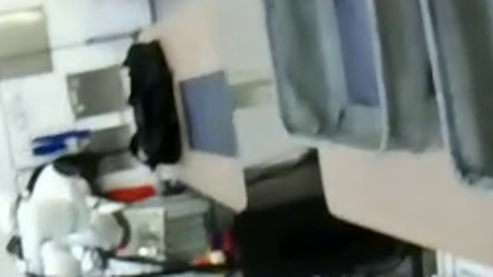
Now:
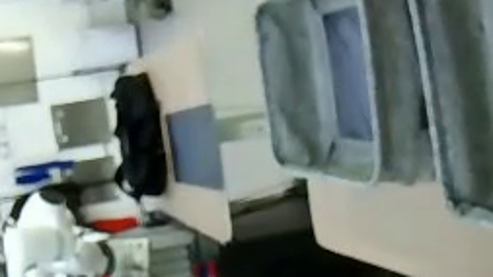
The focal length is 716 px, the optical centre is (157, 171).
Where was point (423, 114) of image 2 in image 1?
[430, 81]
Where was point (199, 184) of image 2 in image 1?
[214, 151]
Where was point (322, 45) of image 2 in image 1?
[329, 11]
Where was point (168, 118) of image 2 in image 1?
[181, 85]
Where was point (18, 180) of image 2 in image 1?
[35, 151]
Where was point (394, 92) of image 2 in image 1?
[400, 59]
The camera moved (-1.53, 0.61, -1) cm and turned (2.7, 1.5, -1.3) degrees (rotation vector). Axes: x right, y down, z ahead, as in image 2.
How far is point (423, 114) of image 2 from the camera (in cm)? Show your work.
In image 1: (430, 81)
Lens distortion: too large to triangulate
Depth by eye ≈ 65.7 cm
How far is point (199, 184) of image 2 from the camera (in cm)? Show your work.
In image 1: (214, 151)
Lens distortion: small
Without the rotation = (214, 151) rotated by (-2.7, -1.5, 1.3) degrees = (195, 186)
Disparity in x = 195 − 199 = -4 px, too small to triangulate
Depth by eye ≈ 216.1 cm
